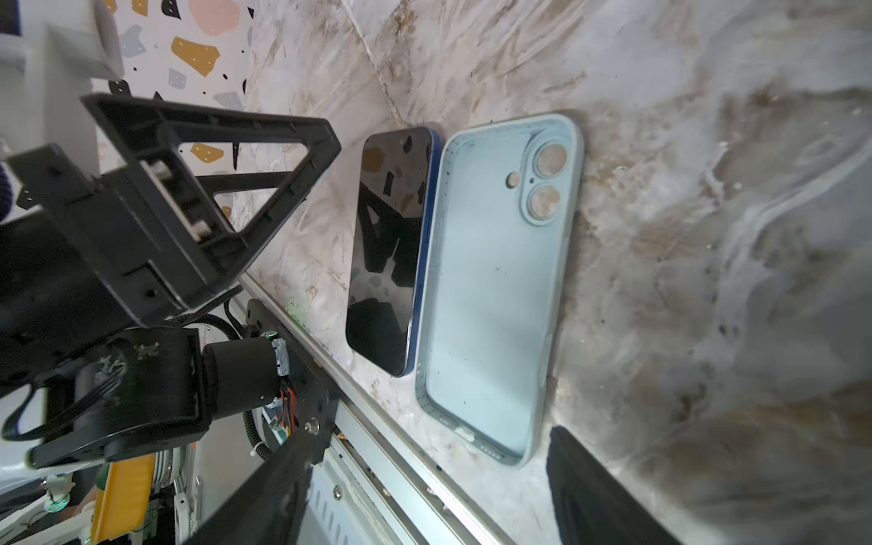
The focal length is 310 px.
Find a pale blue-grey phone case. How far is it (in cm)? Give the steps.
Location: (510, 169)
Endpoints: (466, 439), (518, 120)
Apparent size = sqrt((518 - 466)^2 + (439 - 120)^2) = 323 px
Real size ≈ 15.5 cm
Depth = focal length * real size / apparent size = 310 * 15.5 / 323 = 14.9 cm
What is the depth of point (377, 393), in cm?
22.0
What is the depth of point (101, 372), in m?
0.200
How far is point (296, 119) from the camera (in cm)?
13.4
